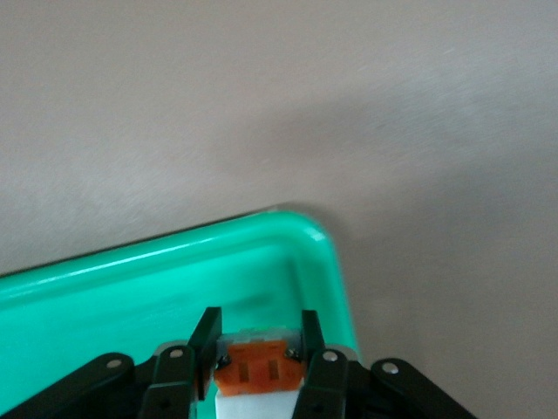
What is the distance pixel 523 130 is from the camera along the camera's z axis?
0.193 metres

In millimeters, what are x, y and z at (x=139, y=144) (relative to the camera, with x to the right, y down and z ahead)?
(-79, -38, 185)

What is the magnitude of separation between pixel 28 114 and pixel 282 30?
0.144 metres

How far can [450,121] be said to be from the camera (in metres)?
0.191

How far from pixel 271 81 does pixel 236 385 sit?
0.150 meters

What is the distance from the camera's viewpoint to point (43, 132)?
0.182 metres

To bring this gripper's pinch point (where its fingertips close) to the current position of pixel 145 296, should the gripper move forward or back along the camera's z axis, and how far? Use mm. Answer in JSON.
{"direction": "forward", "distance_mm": 32}

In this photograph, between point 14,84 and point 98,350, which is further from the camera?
point 98,350

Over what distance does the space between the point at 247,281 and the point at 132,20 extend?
0.507ft

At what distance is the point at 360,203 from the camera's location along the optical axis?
195mm

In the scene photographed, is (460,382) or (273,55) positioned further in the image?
(460,382)

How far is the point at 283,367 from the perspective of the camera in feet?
0.457

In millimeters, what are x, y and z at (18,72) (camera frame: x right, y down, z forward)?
(-139, -74, 178)

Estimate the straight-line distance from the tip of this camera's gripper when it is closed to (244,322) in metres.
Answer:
0.038

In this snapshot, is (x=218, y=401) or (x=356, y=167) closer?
(x=218, y=401)

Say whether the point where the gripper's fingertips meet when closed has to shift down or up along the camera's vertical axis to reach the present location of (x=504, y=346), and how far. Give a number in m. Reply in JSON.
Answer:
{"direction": "down", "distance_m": 0.022}

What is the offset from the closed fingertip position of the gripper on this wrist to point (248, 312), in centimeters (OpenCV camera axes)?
(-1.0, -0.3, 3.6)

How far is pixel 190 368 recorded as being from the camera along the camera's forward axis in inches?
4.38

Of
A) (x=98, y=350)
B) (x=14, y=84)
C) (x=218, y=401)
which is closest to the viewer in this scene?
(x=218, y=401)

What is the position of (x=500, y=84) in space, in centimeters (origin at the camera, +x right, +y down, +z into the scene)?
(12.3, -7.3, 18.9)

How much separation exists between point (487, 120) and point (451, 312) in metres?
0.116

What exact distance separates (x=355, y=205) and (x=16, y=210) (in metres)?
0.191

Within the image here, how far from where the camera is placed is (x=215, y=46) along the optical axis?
180 millimetres

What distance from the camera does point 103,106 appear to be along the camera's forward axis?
0.596ft

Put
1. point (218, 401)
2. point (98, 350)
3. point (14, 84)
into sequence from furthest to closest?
point (98, 350), point (14, 84), point (218, 401)

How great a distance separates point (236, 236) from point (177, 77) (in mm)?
92

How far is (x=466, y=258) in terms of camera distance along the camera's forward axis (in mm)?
202
